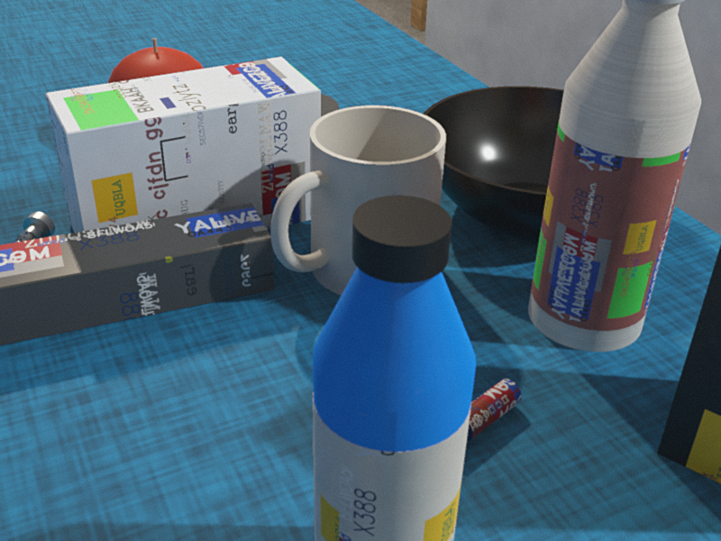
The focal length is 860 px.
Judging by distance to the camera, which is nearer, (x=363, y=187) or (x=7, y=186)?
(x=363, y=187)

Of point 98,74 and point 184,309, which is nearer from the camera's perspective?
point 184,309

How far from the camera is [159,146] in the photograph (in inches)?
20.34

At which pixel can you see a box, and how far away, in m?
(185, 142), 0.523 m

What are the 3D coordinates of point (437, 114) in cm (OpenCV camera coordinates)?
(5.5, -11.3, 62.1)

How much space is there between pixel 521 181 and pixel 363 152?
0.15 metres

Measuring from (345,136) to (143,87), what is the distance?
13.1 centimetres

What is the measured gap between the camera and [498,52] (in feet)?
3.83

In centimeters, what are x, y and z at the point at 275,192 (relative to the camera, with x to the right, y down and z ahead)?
(-5.6, -5.2, 57.2)

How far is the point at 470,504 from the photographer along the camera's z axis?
39.4cm

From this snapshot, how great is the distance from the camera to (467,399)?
0.28 meters

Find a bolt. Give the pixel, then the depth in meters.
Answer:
(36, 227), 0.556 meters

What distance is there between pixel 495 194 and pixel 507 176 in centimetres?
12.5

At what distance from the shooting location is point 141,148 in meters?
0.51

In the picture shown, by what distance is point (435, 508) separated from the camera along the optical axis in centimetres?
30.1

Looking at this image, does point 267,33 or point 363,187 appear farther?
point 267,33

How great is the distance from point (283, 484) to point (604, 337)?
0.654 ft

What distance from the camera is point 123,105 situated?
1.707 ft

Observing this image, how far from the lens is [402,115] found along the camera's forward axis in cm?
53.2

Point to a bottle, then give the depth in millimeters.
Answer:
(392,384), 266 millimeters

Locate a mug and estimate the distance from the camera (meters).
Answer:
(357, 181), 0.478 meters
